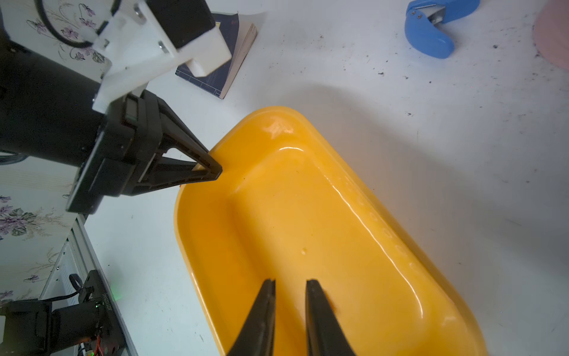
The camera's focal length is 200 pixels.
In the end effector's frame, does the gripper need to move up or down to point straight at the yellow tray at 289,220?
Down

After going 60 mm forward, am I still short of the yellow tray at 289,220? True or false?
True

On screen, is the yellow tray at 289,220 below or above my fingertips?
Above

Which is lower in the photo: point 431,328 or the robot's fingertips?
Point 431,328

